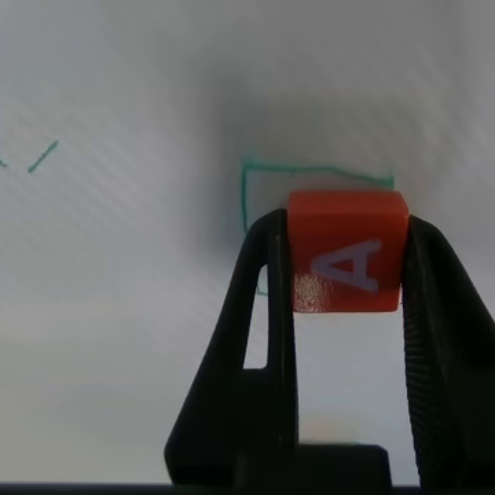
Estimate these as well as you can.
For a two-finger grasp, how wide is the block located at x=347, y=255? (Unit: millimetres) Tell me briefly. About 27 mm, judging by the image.
I'd like to know the distance between the green hand-drawn rectangle located at x=250, y=179 and the block located at x=347, y=255. (Unit: millimetres) Tell me briefly. Around 33 mm, point to point.
the depth at the green hand-drawn rectangle located at x=250, y=179? (Unit: millimetres) Tell me briefly. The camera is 118 mm from the green hand-drawn rectangle located at x=250, y=179.
